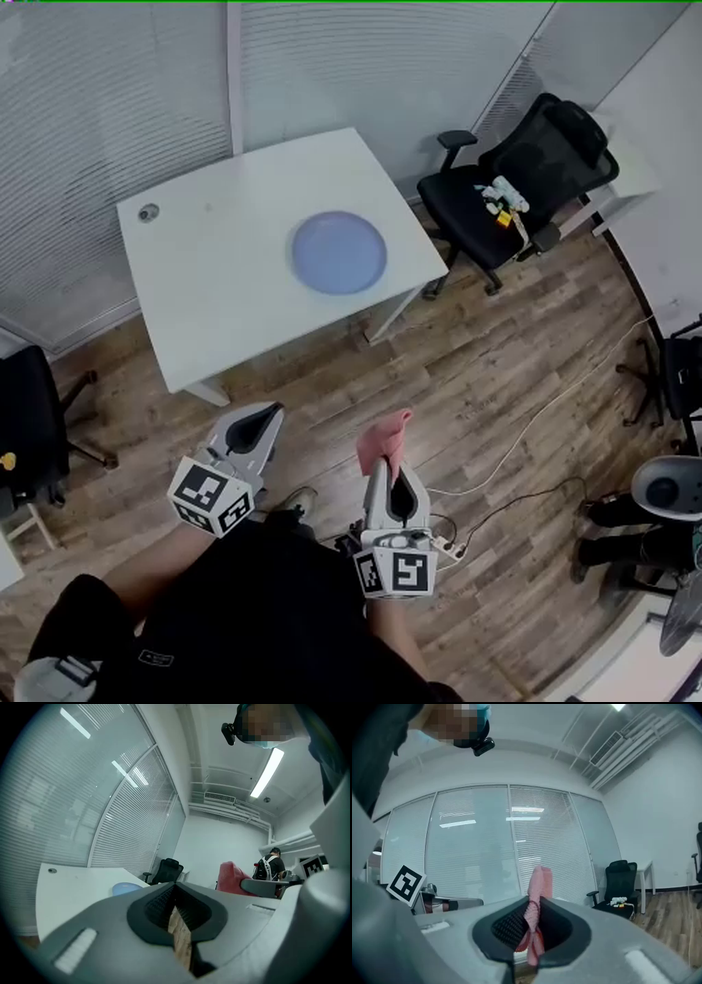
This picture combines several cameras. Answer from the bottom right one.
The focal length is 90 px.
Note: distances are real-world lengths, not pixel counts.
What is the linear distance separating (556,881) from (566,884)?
14.1 centimetres

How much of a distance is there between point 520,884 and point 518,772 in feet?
5.91

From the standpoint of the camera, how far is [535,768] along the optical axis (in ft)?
5.31

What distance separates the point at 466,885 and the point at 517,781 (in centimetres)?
162.8

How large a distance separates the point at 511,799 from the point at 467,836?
2.517 ft

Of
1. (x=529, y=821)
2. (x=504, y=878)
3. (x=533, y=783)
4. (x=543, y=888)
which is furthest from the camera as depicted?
(x=533, y=783)

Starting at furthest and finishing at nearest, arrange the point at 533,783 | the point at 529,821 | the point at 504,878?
the point at 533,783, the point at 529,821, the point at 504,878

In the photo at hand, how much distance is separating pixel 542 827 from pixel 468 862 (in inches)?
38.57

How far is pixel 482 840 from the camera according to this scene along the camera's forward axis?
1005 mm

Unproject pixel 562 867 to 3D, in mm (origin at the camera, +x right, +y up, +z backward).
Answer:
(453, -307, -1126)

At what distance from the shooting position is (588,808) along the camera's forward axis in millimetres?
1668

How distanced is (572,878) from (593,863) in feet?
1.66

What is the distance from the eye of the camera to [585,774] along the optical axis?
2049mm

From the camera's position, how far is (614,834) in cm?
168.0

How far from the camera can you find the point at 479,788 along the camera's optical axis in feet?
3.90

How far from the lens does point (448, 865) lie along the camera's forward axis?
84.4cm

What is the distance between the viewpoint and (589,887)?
1129mm

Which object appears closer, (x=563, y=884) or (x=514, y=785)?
(x=563, y=884)

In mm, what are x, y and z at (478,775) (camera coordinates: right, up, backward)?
(-802, 1117, -1269)

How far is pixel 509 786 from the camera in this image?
4.300 ft

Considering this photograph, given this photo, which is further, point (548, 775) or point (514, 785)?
point (548, 775)

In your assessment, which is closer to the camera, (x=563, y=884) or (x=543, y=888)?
(x=543, y=888)

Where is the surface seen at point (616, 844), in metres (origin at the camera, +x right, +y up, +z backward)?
(2.049, 0.017, -1.602)
